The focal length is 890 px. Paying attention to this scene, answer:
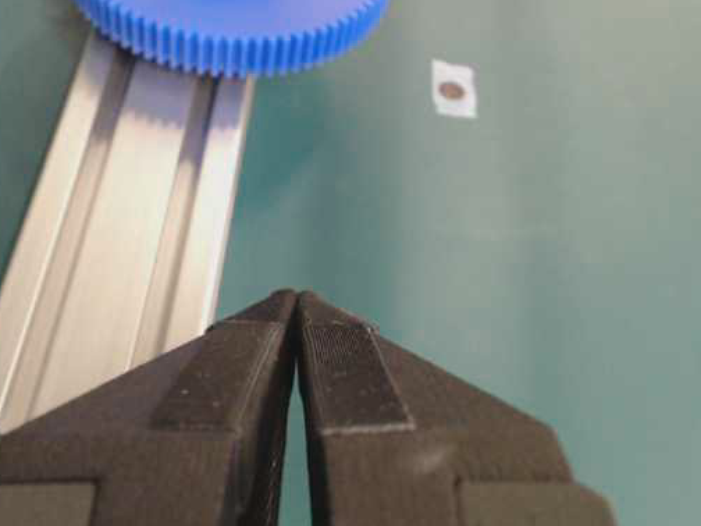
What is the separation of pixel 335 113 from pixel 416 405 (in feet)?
0.930

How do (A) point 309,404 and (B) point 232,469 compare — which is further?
(A) point 309,404

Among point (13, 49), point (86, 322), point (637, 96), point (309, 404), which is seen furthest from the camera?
point (637, 96)

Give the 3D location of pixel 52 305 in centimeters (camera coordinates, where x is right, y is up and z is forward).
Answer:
(-9.4, -1.3, 27.7)

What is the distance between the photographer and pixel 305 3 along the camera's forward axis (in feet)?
1.066

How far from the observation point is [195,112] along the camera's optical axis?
0.334 meters

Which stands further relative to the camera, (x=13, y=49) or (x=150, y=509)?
(x=13, y=49)

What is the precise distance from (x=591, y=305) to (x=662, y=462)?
0.064m

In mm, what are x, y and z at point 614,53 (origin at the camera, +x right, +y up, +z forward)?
(127, 101, 432)

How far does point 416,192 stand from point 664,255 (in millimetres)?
102

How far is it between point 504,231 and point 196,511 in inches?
10.85

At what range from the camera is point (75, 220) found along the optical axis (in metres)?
0.297

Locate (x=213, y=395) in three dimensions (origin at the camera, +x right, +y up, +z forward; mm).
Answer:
(-17, -16, 108)

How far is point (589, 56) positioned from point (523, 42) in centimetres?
3.2

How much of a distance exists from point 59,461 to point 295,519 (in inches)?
7.59

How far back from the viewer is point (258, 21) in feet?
1.039

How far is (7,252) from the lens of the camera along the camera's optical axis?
307 millimetres

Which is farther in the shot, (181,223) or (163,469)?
(181,223)

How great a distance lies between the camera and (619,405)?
31.3cm

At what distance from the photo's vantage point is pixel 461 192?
359 millimetres

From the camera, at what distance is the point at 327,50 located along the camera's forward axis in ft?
1.072

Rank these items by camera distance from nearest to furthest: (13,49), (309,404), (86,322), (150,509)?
(150,509), (309,404), (86,322), (13,49)

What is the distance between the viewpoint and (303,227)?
336 mm
